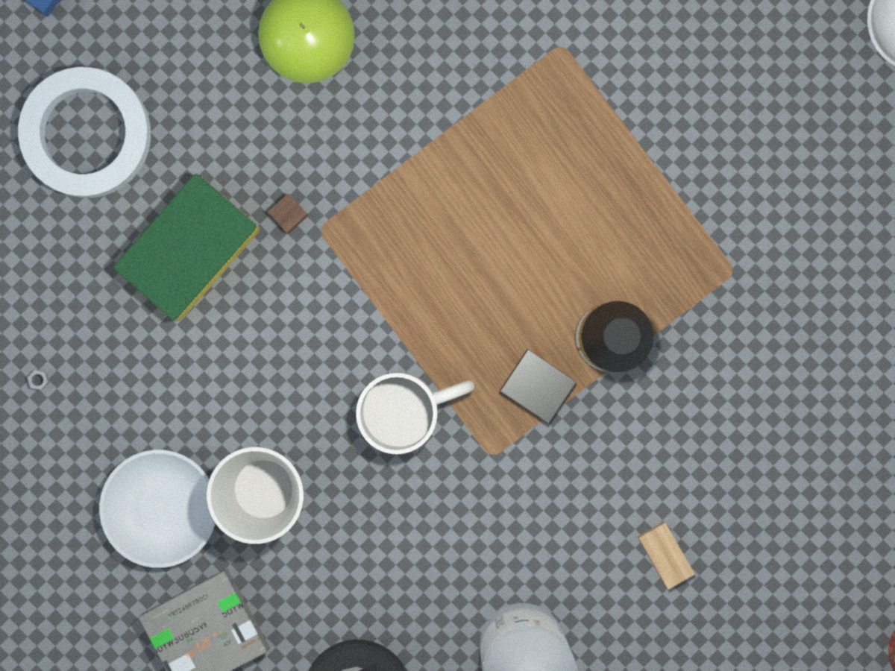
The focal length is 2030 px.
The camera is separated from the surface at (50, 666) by 1.80 m.
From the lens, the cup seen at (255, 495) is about 1.80 m away.
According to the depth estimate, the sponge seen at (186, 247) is 1.77 m from the camera.
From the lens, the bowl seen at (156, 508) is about 1.80 m away.
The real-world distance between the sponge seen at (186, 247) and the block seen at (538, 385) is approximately 0.33 m.
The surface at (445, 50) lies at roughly 1.81 m from the camera.
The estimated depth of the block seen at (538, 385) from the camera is 1.77 m.
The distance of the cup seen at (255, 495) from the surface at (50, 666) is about 0.24 m.
